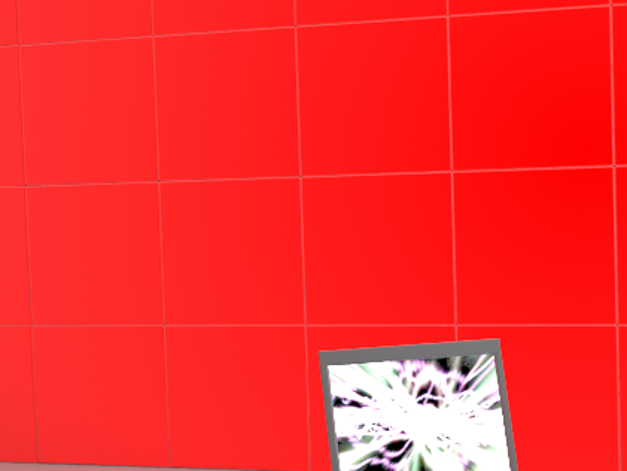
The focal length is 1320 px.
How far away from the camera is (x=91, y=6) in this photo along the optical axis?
14.9ft

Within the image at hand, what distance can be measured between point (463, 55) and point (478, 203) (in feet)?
1.56

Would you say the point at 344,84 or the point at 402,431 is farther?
the point at 344,84

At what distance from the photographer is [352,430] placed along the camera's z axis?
2.27 m

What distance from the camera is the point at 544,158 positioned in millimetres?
4280

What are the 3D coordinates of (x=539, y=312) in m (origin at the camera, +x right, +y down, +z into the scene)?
(0.72, 0.25, 4.31)

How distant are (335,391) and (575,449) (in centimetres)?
222

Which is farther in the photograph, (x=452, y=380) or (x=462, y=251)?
(x=462, y=251)

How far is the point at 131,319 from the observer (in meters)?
4.59

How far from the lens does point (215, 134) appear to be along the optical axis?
14.7 feet

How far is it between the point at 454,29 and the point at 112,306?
4.92 ft

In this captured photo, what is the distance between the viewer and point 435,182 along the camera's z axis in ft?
14.3

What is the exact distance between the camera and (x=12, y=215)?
465cm

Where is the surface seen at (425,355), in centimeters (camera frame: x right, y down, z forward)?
(19, 21, 234)

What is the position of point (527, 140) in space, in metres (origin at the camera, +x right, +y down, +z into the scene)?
(0.68, -0.30, 4.28)

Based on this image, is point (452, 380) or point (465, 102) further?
point (465, 102)

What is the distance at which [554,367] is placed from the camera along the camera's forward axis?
14.1 feet

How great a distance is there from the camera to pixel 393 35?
14.3ft

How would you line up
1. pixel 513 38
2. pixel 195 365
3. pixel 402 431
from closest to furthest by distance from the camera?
pixel 402 431, pixel 513 38, pixel 195 365

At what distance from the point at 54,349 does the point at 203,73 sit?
112 centimetres

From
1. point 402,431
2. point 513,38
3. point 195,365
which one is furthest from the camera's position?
point 195,365

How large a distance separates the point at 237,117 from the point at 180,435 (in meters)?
1.12

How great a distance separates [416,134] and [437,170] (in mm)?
135
